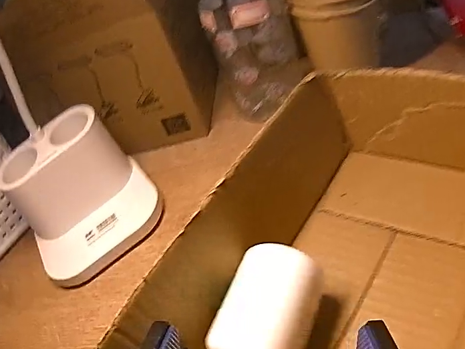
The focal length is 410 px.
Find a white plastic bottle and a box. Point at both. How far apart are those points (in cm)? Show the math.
White plastic bottle: pixel (256, 339), depth ≈ 17.1 cm
Box: pixel (85, 38), depth ≈ 25.8 cm
Difference in the image plane ≈ 22.4 cm
Depth difference = 25.8 − 17.1 = 8.7 cm
Straight-line distance = √(difference in the image plane² + depth difference²) = √(22.4² + 8.7²) = 24.0 cm
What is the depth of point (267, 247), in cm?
19.5
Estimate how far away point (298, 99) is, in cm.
22.8
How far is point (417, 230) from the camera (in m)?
0.22
